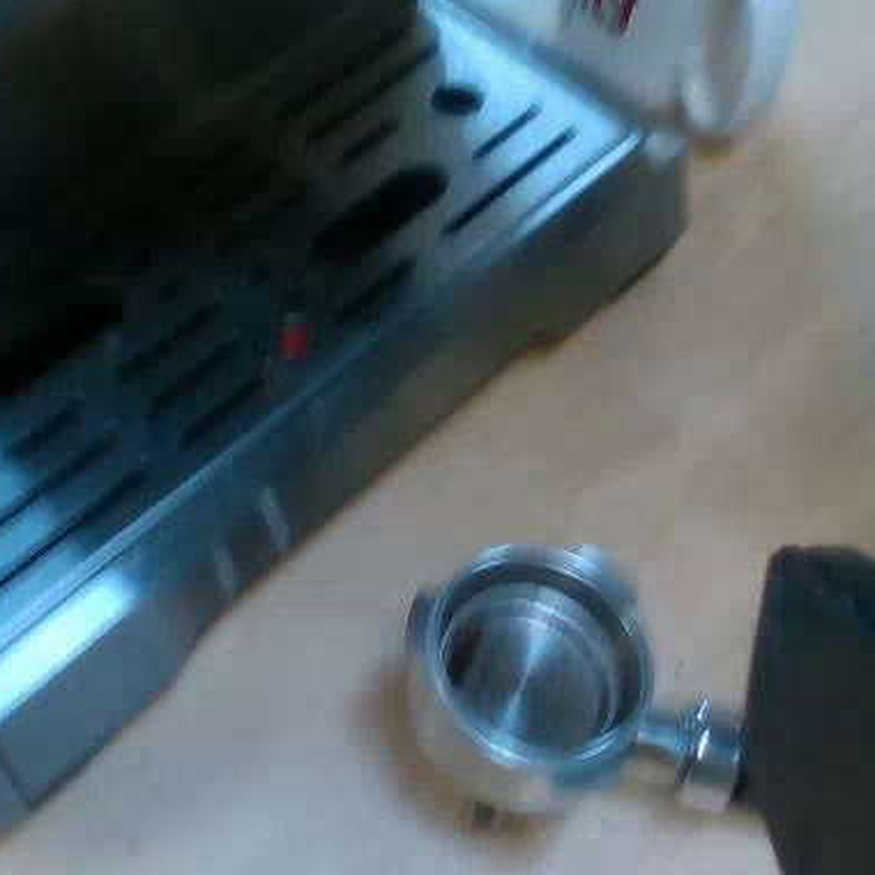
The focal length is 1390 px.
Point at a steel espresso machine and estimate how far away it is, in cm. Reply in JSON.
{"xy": [35, 194], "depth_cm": 45.2}
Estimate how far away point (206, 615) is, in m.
0.408
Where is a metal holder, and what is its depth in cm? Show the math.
Pixel: (533, 712)
Edge pixels: (575, 549), (575, 797)
Size in pixels = 797 − 549 = 248 px
Real size ≈ 6.5 cm
Distance = focal length × real size / size in pixels = 1390 × 6.5 / 248 = 36.4 cm
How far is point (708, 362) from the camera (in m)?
0.488
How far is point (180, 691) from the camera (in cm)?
42.2
